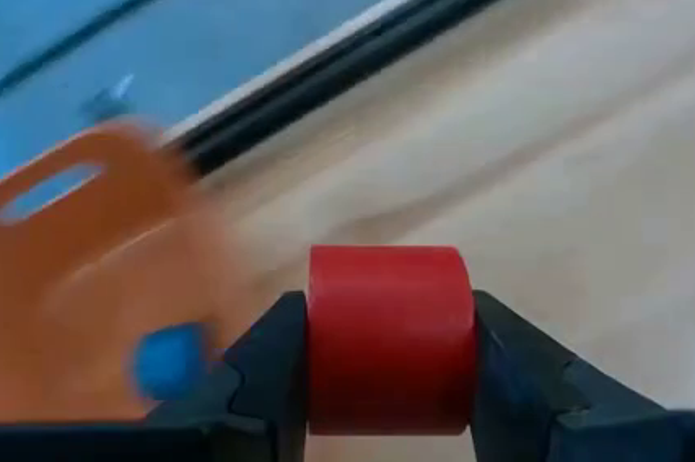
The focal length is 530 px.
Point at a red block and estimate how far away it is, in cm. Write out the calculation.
Pixel: (389, 337)
Opposite edges: (391, 246), (391, 435)
Size in the image = 435 − 246 = 189 px
True size ≈ 3.6 cm
Distance = focal length × true size / size in the image = 530 × 3.6 / 189 = 10.1 cm
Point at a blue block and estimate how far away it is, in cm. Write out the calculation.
Pixel: (170, 358)
Opposite edges: (134, 372), (208, 352)
Size in the image = √((208 − 134)² + (372 − 352)²) = 77 px
True size ≈ 3.8 cm
Distance = focal length × true size / size in the image = 530 × 3.8 / 77 = 26.2 cm
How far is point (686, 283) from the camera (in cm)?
23.2
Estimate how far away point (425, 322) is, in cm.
9.3
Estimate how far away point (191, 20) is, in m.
1.577
